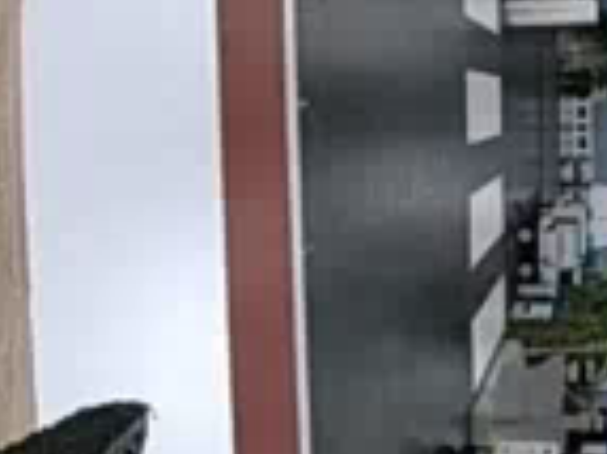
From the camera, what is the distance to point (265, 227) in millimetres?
3075

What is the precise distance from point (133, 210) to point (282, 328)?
106.76 inches

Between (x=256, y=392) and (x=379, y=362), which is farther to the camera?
(x=379, y=362)

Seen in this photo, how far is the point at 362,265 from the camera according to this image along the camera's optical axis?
4.171m

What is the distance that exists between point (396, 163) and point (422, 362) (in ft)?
4.067

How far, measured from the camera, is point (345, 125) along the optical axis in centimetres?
388.3

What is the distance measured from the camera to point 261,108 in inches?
119.23

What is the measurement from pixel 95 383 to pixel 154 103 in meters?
0.166

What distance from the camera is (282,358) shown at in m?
3.224

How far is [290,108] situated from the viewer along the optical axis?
10.736ft

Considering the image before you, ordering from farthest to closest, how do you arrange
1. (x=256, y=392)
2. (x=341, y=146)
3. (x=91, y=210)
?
1. (x=341, y=146)
2. (x=256, y=392)
3. (x=91, y=210)

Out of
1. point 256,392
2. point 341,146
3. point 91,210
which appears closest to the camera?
point 91,210

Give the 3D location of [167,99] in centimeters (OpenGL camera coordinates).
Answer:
(-8.1, 7.9, -59.7)

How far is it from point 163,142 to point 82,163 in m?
0.086

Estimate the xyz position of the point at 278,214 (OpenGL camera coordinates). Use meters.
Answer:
(-0.073, 0.045, -3.178)

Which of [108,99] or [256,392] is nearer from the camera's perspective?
[108,99]

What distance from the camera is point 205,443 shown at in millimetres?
658

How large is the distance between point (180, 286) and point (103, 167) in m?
0.113

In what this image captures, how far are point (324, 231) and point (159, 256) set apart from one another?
3.075m

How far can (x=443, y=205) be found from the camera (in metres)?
5.809

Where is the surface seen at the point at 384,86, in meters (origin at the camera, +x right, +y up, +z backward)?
(0.392, 0.680, -4.470)

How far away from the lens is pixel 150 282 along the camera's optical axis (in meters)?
0.586
